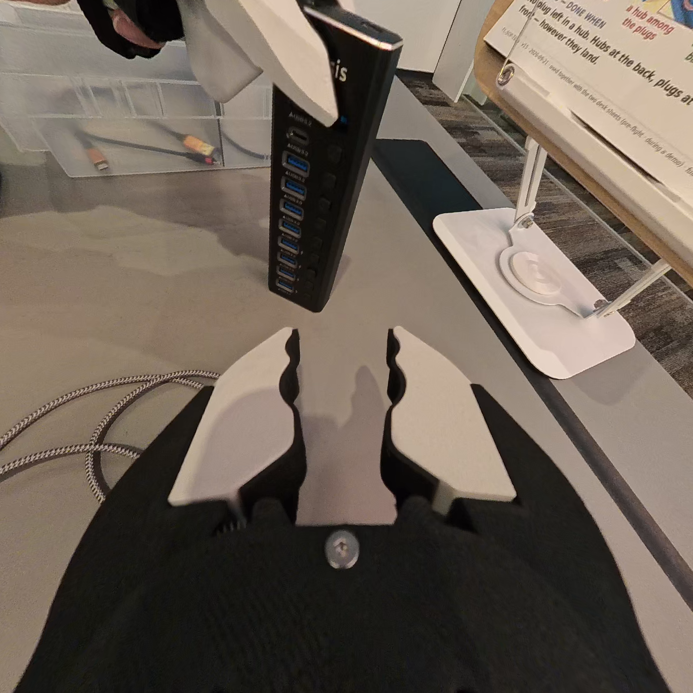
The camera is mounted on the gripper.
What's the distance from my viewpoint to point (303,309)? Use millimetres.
245 millimetres
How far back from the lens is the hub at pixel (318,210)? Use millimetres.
168 millimetres
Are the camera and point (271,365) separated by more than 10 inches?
No
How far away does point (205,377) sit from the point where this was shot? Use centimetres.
19.9 centimetres
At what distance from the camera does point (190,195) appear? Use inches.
11.0 inches
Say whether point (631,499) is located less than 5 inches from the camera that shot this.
No
